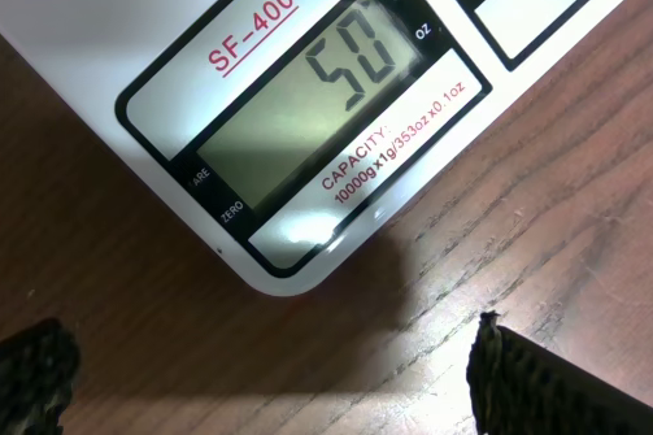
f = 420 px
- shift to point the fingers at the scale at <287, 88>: right: 0.1 inches and up: 2.1 inches
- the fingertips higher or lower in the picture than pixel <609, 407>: higher
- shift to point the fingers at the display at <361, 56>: right: 0.8 inches and up: 2.4 inches
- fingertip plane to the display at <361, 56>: 1.1 inches
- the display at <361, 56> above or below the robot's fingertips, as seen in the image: above
